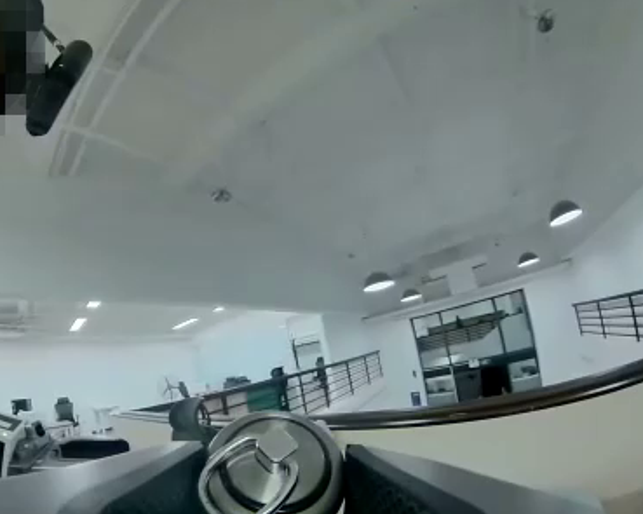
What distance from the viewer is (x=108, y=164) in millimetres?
2258

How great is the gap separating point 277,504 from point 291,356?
5.737m

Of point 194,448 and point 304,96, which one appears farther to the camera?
point 304,96

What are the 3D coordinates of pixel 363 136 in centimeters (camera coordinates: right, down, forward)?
(50.3, -141.2, 309.7)

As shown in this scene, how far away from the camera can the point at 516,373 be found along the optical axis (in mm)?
5234

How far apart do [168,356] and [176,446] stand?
615.8 centimetres

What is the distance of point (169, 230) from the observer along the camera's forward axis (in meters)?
2.894

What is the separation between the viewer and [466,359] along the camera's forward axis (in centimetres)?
616.7

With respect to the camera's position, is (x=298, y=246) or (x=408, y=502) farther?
(x=298, y=246)

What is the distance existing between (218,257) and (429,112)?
10.326ft

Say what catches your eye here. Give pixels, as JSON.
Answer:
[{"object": "ring-top lid", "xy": [272, 481]}]

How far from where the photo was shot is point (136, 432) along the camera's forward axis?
55.77 inches

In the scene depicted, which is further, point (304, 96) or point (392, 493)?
point (304, 96)

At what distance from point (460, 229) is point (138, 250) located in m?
5.818

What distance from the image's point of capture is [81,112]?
152.5 cm

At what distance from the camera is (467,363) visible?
20.033 ft

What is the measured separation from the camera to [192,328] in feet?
17.432

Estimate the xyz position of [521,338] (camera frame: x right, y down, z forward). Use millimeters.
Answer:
(5030, 1735, 5619)
